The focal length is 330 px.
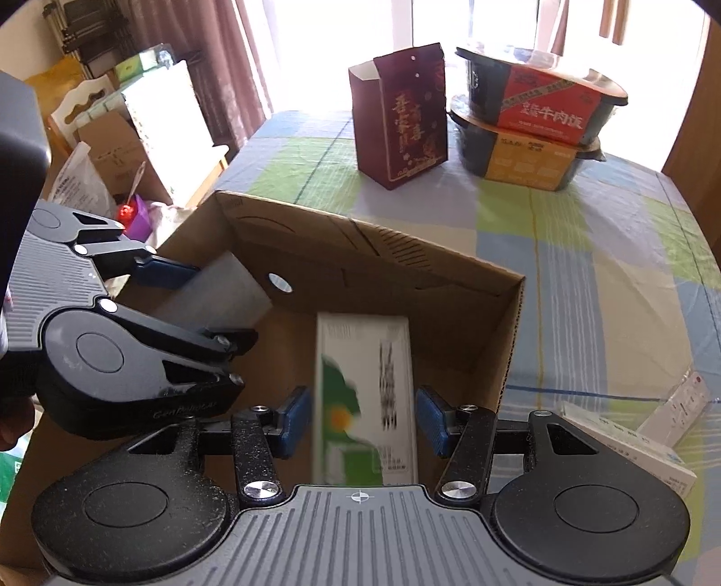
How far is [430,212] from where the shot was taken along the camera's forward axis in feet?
1.184

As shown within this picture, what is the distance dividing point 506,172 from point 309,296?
11.50 inches

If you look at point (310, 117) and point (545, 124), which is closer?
point (545, 124)

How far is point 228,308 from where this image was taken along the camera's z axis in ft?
0.600

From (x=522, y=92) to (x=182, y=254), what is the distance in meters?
0.341

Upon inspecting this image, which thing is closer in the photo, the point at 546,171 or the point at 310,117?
the point at 546,171

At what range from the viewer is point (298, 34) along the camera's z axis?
1.131m

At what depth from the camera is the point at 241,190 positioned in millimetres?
408

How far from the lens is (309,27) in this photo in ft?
3.622

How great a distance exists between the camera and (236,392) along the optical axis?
5.31 inches

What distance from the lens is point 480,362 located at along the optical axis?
21.5 centimetres

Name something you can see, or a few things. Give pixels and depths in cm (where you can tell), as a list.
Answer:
- blurred green-and-white carton [365,383]
- maroon paper bag [401,122]: 31.9 cm
- open brown cardboard box [512,316]: 15.2 cm
- checked pastel tablecloth [563,235]: 33.3 cm

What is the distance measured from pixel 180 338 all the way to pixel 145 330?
1.6 cm

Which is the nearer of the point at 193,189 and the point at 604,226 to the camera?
the point at 604,226

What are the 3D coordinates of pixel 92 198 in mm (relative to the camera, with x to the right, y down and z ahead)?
(-773, -332, 712)

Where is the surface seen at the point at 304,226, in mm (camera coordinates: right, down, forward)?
(-32, -52, 198)

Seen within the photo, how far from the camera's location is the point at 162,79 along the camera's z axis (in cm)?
74.1

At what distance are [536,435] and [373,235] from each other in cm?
13.4
